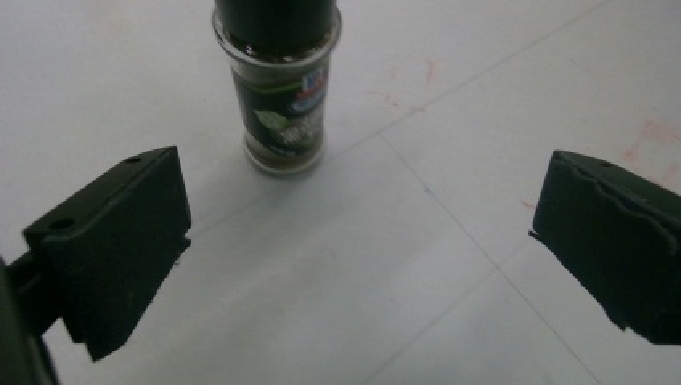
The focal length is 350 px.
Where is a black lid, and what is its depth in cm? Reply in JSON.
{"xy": [280, 26], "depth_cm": 10.1}
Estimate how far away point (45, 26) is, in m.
0.205
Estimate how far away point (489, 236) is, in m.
0.172
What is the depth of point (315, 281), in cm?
15.5
